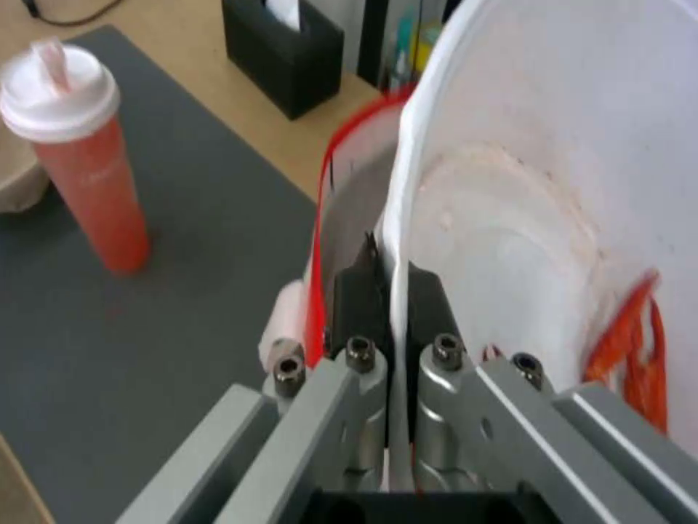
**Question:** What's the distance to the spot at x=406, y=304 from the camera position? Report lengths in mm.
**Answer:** 108

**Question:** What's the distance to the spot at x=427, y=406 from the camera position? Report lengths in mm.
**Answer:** 93

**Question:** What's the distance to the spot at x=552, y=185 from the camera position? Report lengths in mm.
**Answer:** 193

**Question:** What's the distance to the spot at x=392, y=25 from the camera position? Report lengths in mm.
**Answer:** 888

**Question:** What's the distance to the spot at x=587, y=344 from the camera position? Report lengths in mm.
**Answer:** 193

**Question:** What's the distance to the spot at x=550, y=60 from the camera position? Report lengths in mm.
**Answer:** 168

